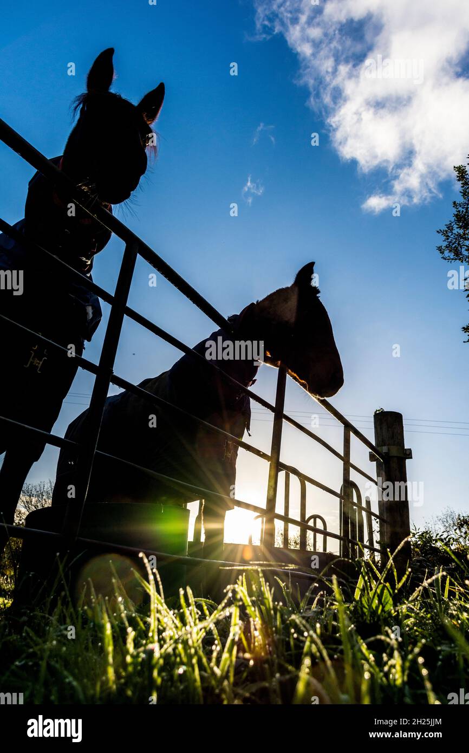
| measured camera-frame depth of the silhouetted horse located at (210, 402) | 3.20 m |
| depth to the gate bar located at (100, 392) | 1.68 m |
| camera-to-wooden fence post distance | 4.00 m |
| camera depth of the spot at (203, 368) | 3.17 m |
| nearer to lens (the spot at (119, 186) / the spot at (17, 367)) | the spot at (119, 186) |
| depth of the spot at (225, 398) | 3.23 m |
